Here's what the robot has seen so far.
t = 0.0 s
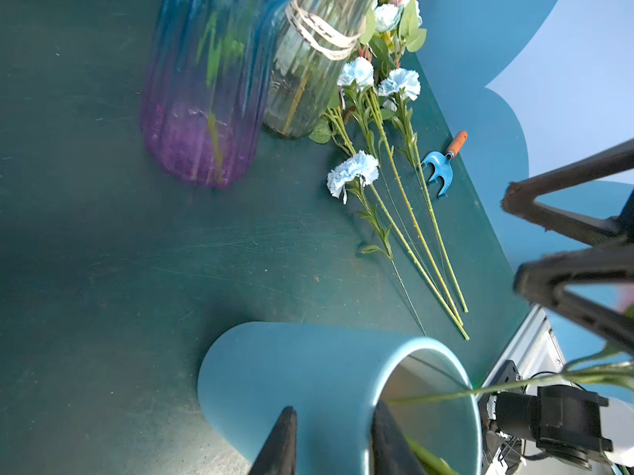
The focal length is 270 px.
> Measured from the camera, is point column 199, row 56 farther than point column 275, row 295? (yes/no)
No
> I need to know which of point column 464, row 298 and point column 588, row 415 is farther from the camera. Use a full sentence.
Of the two, point column 464, row 298 and point column 588, row 415, the farther is point column 464, row 298.
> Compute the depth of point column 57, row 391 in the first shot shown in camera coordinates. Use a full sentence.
Point column 57, row 391 in the first shot shown sits 20.4 centimeters from the camera.
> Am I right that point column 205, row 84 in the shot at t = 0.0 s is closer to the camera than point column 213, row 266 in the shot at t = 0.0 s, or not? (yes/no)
Yes
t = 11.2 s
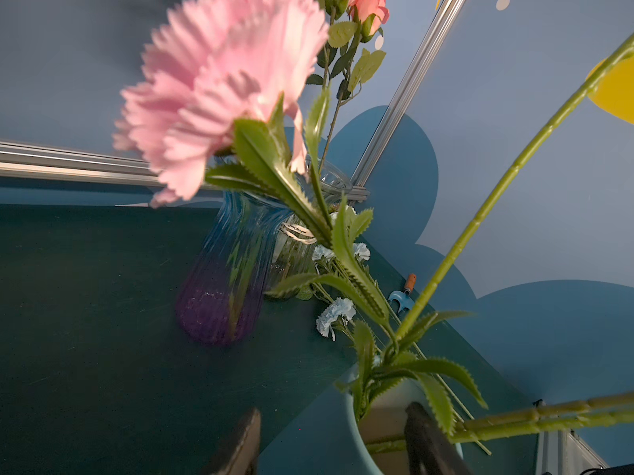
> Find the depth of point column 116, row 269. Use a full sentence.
The range from the camera to point column 116, row 269 is 36.1 centimeters.
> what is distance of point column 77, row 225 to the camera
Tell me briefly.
The depth of point column 77, row 225 is 38.6 centimeters.
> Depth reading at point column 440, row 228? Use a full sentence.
Relative to the camera, point column 440, row 228 sits at a depth of 68.0 centimeters.
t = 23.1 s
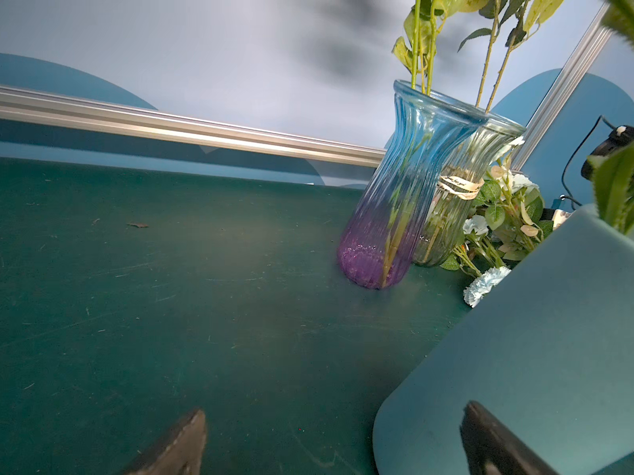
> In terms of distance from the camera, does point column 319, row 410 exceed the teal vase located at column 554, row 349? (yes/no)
Yes
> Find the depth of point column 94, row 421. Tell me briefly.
Point column 94, row 421 is at a depth of 19.0 centimeters.
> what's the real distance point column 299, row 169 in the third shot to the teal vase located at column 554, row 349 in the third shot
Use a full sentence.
From point column 299, row 169 in the third shot to the teal vase located at column 554, row 349 in the third shot it is 49.4 centimeters.
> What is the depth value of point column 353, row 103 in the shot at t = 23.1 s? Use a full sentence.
Point column 353, row 103 in the shot at t = 23.1 s is at a depth of 51.0 centimeters.
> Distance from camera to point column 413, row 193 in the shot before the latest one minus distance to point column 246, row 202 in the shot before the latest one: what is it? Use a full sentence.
The depth gap between point column 246, row 202 in the shot before the latest one and the farther point column 413, row 193 in the shot before the latest one is 47.1 centimeters.
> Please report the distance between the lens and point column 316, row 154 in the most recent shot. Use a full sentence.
The range from the camera to point column 316, row 154 in the most recent shot is 50.4 centimeters.
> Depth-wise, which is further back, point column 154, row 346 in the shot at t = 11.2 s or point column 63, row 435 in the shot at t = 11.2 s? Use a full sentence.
Checking point column 154, row 346 in the shot at t = 11.2 s against point column 63, row 435 in the shot at t = 11.2 s, the farther from the camera turns out to be point column 154, row 346 in the shot at t = 11.2 s.
